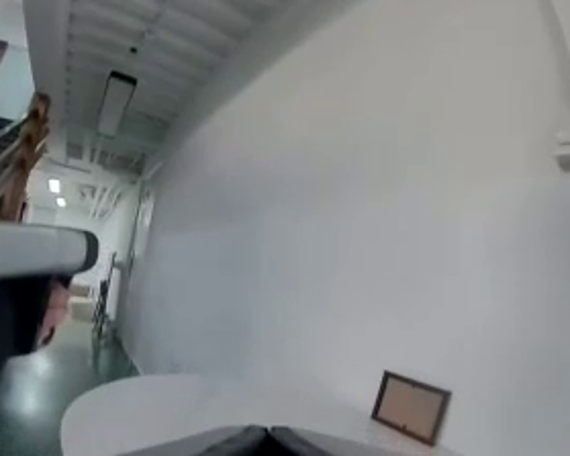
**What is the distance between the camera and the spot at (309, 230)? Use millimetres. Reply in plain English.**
The z-distance from the camera to the spot at (309, 230) is 1033 mm.

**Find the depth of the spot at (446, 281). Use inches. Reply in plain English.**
Along the camera's viewing axis, the spot at (446, 281) is 24.3 in out.

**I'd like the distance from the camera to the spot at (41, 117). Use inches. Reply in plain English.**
The distance from the camera to the spot at (41, 117) is 99.0 in.

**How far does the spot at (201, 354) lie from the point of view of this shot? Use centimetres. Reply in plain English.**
From where the picture was taken, the spot at (201, 354) is about 148.5 cm away.

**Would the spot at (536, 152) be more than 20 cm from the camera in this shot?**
Yes.

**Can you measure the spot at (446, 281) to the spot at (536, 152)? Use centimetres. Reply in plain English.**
The spot at (536, 152) lies at a distance from the spot at (446, 281) of about 32.7 cm.

